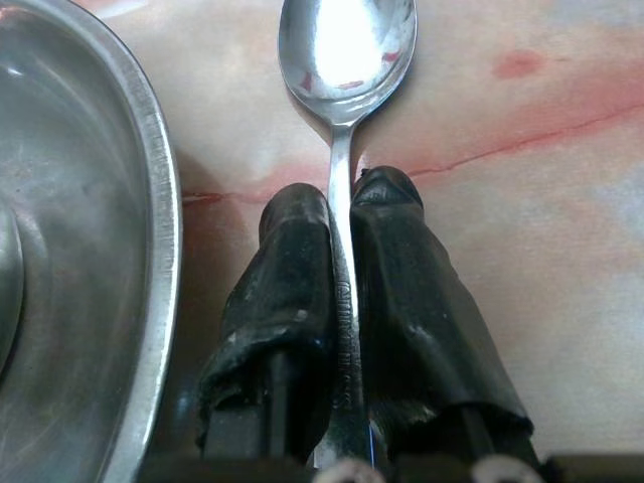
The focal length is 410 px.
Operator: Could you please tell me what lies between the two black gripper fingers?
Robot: The handle of a shiny metal spoon lies between the two black gripper fingers.
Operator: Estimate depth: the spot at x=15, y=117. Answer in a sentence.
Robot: Its depth is about 11.0 centimetres.
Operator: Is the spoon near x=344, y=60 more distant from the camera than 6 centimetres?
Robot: Yes
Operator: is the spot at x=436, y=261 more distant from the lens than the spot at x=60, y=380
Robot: No
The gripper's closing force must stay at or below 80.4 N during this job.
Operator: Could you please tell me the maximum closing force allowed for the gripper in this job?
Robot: The maximum closing force allowed is 80.4 N.
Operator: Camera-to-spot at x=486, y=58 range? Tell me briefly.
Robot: Maybe 11.4 centimetres.
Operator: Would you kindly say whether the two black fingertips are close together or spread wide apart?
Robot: The two black fingertips are close together, with only a narrow gap between them.
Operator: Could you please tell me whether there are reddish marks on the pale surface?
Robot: Yes, there are reddish marks on the pale surface.
